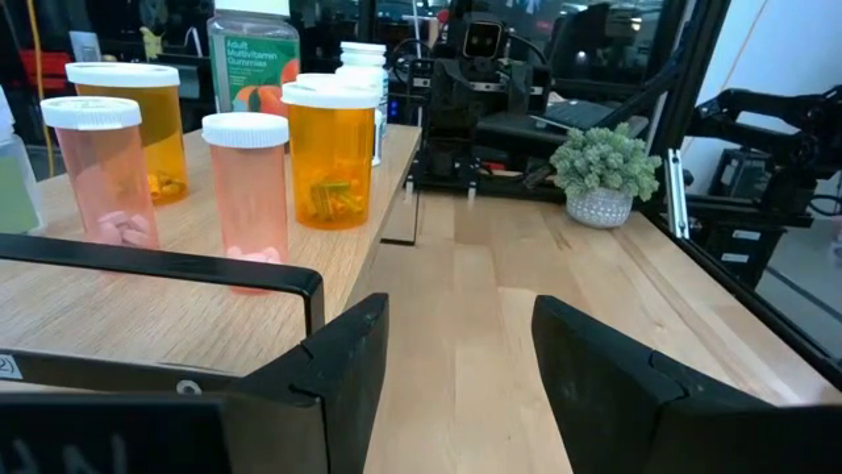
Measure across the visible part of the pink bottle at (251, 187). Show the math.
True size ≈ 2.4 cm
Opposite edges: (215, 187), (286, 187)
Size in the image = 286 - 215 = 71 px
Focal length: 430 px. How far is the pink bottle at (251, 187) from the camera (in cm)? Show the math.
Depth = focal length × true size / size in the image = 430 × 2.4 / 71 = 14.5 cm
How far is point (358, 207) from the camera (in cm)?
21.9
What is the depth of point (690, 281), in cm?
53.6
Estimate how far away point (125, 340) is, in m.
0.12
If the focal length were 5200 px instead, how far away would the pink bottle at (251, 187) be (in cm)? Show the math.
Depth = focal length × true size / size in the image = 5200 × 2.4 / 71 = 175.8 cm
